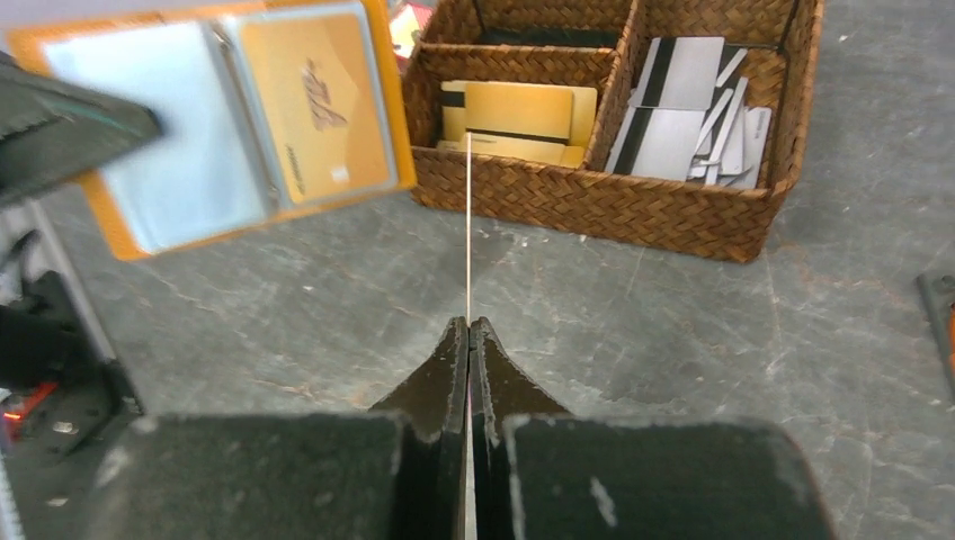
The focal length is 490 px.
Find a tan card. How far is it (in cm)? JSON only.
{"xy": [303, 51], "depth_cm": 23.0}
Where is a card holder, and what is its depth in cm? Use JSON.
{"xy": [264, 79], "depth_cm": 22.7}
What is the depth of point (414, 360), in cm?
34.6
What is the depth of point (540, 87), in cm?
35.4
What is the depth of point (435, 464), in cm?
4.5
